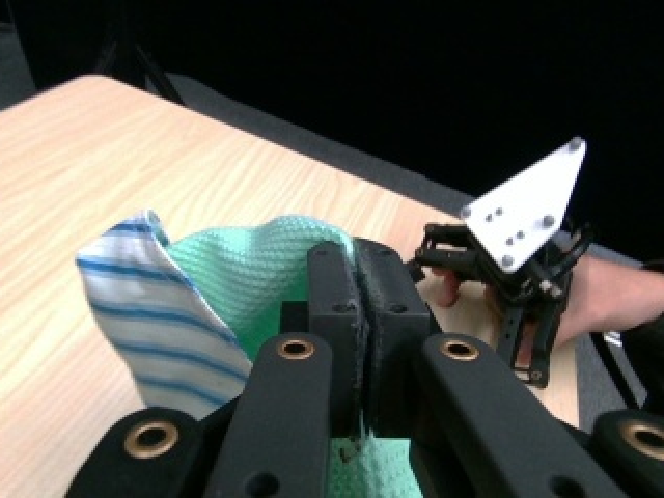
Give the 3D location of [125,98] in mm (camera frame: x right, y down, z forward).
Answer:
(-244, -177, 517)

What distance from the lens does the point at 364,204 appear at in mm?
475

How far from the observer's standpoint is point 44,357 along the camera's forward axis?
27.9 cm

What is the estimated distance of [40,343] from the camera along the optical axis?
28.6 centimetres

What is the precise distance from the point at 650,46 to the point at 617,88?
103 millimetres

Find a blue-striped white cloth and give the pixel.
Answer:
(152, 312)

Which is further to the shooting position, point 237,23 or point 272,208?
point 237,23

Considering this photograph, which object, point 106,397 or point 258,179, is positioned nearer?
point 106,397

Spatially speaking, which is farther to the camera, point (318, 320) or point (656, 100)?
point (656, 100)

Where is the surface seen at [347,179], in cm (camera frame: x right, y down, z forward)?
(1.6, -7.7, 50.2)

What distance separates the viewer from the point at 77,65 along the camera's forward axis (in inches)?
57.09

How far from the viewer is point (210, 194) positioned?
0.431 m

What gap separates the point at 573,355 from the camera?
0.393 metres

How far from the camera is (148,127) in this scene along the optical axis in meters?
0.484

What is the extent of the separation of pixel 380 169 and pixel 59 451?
151.2cm

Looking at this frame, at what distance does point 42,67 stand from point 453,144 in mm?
1310

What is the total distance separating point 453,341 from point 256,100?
1655 mm

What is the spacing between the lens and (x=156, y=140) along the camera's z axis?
0.472 meters
